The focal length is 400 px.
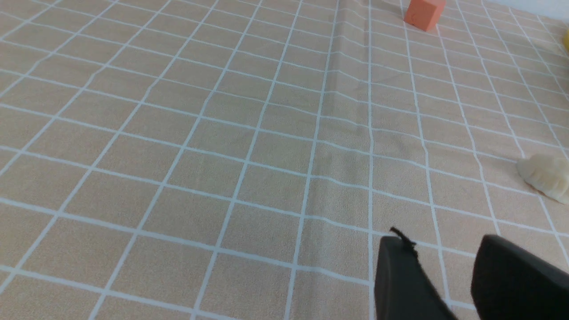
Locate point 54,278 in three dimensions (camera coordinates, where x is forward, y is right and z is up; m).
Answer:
(0.214, -0.124, -0.060)

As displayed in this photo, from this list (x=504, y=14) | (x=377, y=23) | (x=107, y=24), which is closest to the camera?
(x=107, y=24)

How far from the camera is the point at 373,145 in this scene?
0.355 m

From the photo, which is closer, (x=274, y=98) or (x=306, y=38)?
(x=274, y=98)

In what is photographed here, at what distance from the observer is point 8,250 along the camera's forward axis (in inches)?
8.68

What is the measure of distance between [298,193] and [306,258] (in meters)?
0.056

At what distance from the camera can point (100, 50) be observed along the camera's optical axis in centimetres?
37.9

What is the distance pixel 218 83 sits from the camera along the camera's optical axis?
0.379 metres

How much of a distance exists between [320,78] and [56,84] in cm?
24.2

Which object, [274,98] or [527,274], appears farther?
[274,98]

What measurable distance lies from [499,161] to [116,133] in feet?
1.092

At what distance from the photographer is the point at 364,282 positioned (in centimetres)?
25.0

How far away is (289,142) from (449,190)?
0.449 feet

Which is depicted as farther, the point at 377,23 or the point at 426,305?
the point at 377,23

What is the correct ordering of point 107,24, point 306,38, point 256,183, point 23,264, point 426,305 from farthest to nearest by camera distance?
1. point 306,38
2. point 107,24
3. point 256,183
4. point 23,264
5. point 426,305

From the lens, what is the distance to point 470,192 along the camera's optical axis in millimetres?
333

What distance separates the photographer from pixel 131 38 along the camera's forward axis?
0.405 metres

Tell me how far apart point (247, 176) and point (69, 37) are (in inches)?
9.48

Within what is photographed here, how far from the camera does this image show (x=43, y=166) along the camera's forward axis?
268 millimetres

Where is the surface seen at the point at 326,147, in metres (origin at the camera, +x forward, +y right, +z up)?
(0.340, 0.033, 0.015)

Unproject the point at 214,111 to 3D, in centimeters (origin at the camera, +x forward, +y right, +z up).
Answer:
(34.6, -6.3, 4.6)

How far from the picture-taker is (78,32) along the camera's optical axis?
396 millimetres

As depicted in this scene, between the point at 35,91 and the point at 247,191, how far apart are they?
0.628ft
